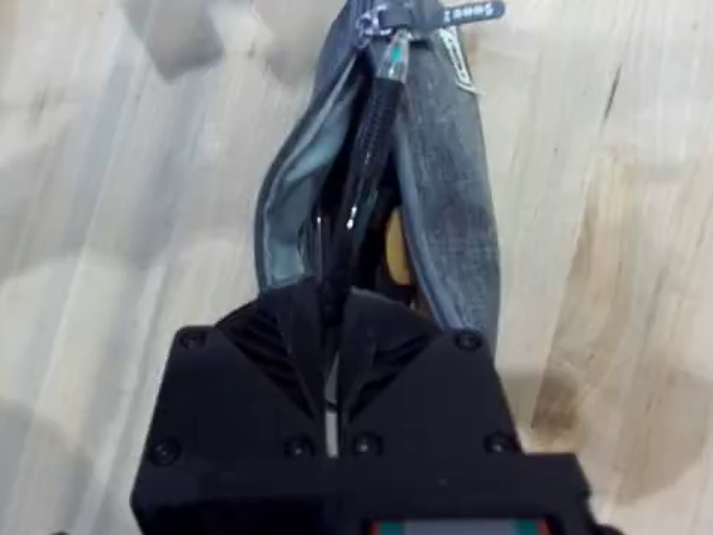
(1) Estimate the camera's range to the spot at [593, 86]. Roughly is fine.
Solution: Estimated at 12 in.
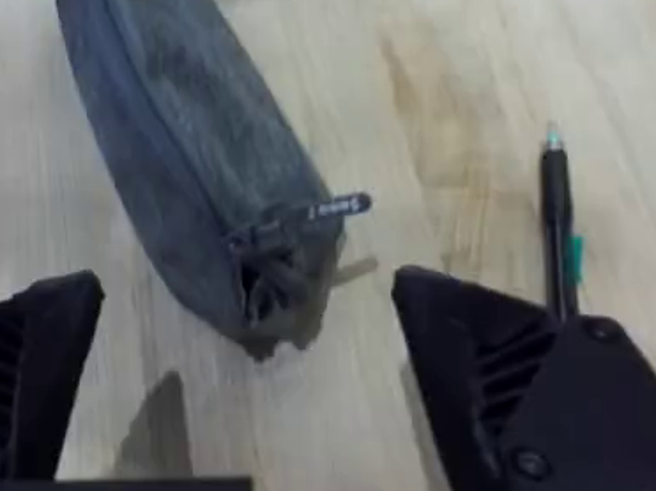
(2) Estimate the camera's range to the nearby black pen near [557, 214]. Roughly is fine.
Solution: Estimated at 11 in.
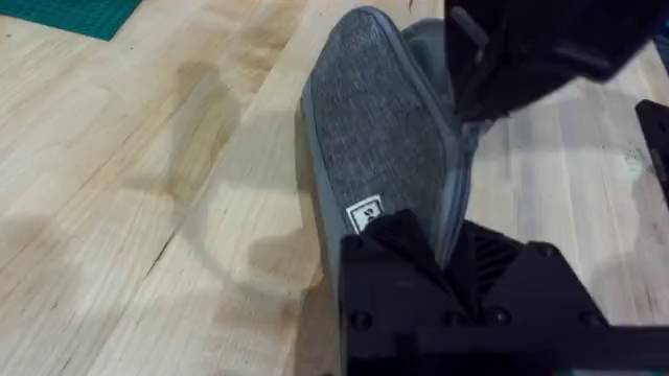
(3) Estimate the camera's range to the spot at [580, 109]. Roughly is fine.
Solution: Estimated at 16 in.
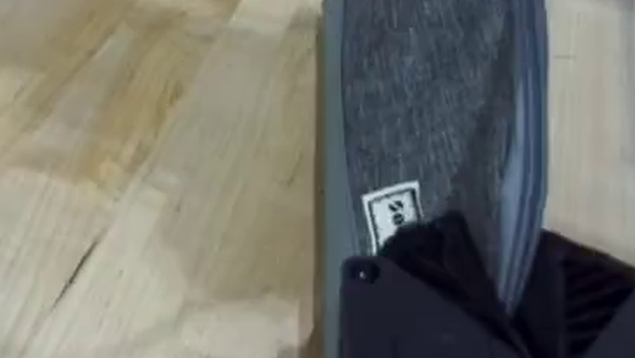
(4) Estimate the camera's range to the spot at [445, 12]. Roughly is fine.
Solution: Estimated at 8 in.
